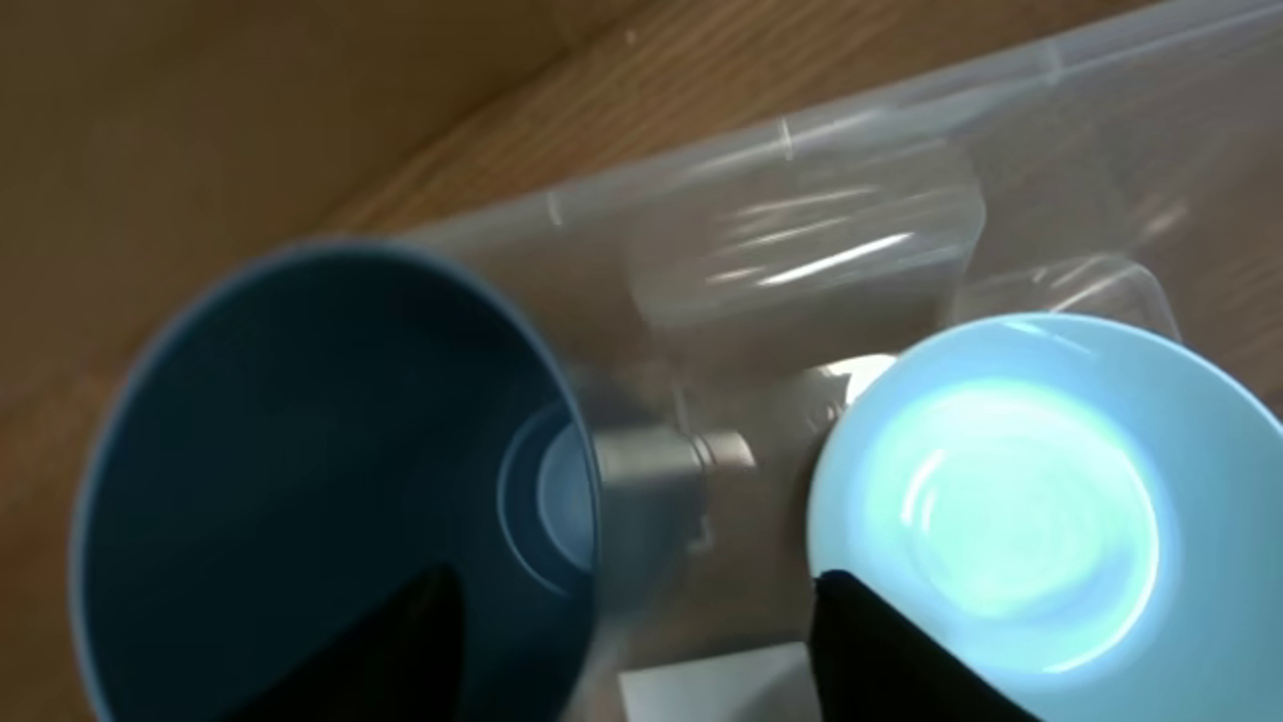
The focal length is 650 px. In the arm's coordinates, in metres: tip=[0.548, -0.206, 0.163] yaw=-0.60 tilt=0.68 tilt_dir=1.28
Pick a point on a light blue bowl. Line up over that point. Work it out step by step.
Light blue bowl: at (1049, 488)
Going straight down, the gripper lands at: (740, 527)
Offset right in the picture ≈ 0.098 m
Offset up in the picture ≈ 0.016 m
Picture right, in the arm's axes = (cos(yaw), sin(yaw)) = (cos(-0.60), sin(-0.60)) = (0.825, -0.565)
Picture up, in the arm's axes = (-sin(yaw), cos(yaw)) = (0.565, 0.825)
Move = offset right × picture right + offset up × picture up = 0.098 × (0.825, -0.565) + 0.016 × (0.565, 0.825) = (0.090, -0.042) m
Goal = tip + move = (0.548, -0.206) + (0.090, -0.042) = (0.638, -0.248) m
Length of the move = √(0.090² + (-0.042)²) = 0.099 m
Lined up to begin with (within 0.02 m)? 0.099 ≥ 0.02, so no
